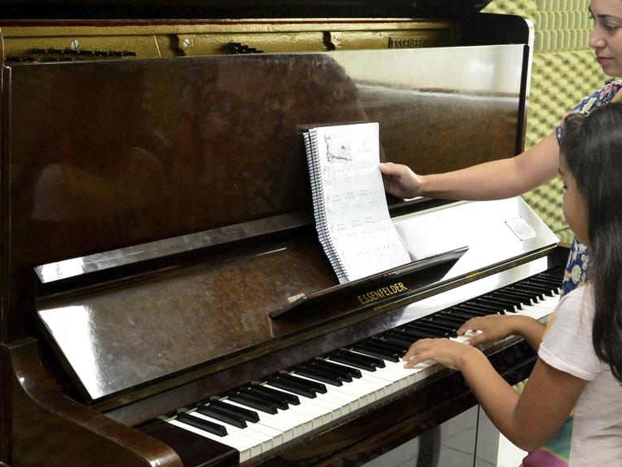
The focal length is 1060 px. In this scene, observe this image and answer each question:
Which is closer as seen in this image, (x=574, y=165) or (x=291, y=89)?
(x=574, y=165)

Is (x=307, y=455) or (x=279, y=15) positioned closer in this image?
(x=307, y=455)

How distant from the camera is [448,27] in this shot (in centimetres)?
307

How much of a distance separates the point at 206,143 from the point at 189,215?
0.15 meters

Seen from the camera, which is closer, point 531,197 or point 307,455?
point 307,455

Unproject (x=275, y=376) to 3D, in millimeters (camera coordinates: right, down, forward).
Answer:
(-71, 285, 2102)

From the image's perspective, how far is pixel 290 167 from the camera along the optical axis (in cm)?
238

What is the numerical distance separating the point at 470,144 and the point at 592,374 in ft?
4.02

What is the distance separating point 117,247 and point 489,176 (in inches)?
43.1

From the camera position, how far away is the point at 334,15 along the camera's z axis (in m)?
2.77

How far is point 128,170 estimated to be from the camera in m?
2.03

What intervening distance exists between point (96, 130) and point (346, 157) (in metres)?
0.70

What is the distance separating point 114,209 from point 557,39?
286cm

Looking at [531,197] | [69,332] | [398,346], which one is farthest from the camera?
[531,197]

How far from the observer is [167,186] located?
6.92 ft

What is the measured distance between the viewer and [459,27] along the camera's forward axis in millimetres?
3107

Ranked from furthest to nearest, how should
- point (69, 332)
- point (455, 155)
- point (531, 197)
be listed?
1. point (531, 197)
2. point (455, 155)
3. point (69, 332)

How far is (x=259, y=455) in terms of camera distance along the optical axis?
181cm

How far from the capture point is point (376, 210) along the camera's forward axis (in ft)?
8.25

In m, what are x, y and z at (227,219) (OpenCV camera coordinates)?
(-0.18, -0.03, 2.26)

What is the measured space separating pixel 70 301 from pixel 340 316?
62 cm

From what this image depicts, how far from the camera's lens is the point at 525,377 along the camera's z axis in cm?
249

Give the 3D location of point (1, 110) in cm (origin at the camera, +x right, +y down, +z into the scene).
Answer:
(-52, -21, 178)
